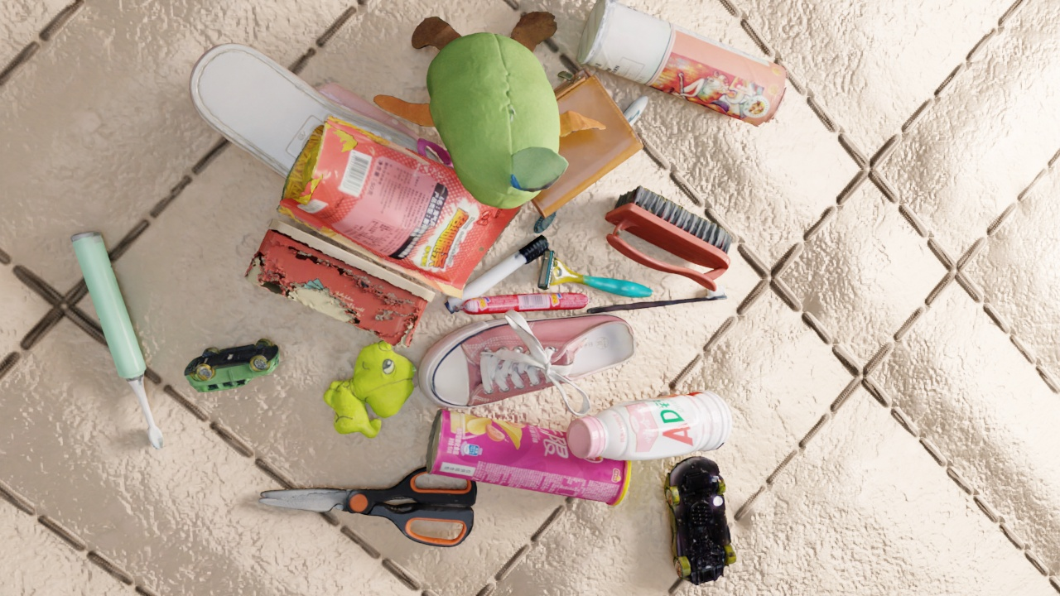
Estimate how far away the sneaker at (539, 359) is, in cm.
79.5
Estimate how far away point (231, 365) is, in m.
0.738
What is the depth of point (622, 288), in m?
0.816
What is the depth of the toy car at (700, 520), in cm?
88.0
